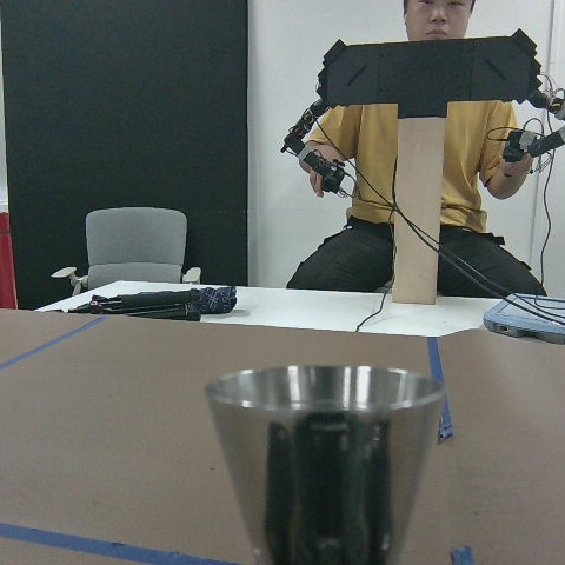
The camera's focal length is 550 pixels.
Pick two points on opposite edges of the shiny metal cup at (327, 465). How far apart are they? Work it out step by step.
True size ≈ 7.9 cm
Edges: (227, 465), (423, 465)
Size in pixels = 423 - 227 = 196 px
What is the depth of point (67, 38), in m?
2.394
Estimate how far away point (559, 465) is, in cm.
34.4
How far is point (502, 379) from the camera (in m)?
0.487
